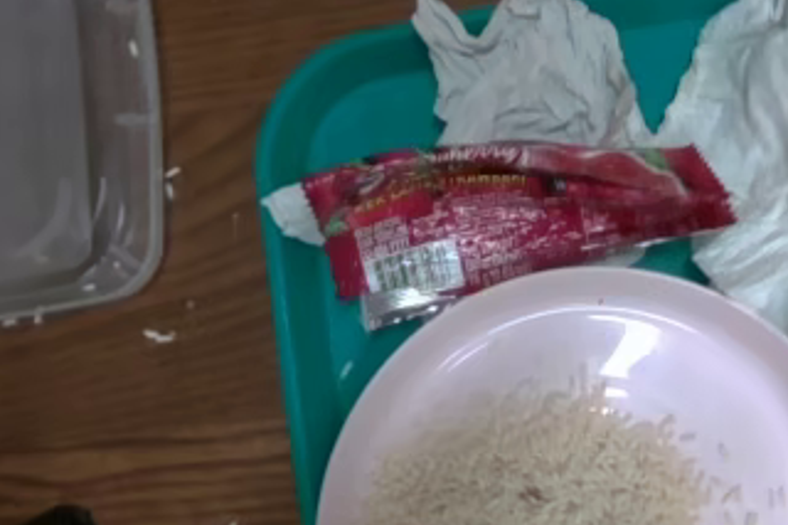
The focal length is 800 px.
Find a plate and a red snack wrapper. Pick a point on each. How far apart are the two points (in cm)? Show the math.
Plate: pixel (688, 361), depth ≈ 27.8 cm
Red snack wrapper: pixel (451, 218), depth ≈ 27.0 cm
Gap across the image ≈ 9.5 cm
Depth gap = 27.8 - 27.0 = 0.8 cm
Distance = √(gap across the image² + depth gap²) = √(9.5² + 0.8²) = 9.5 cm
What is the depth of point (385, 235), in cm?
26.8
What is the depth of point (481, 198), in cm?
26.6
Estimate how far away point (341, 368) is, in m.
0.294
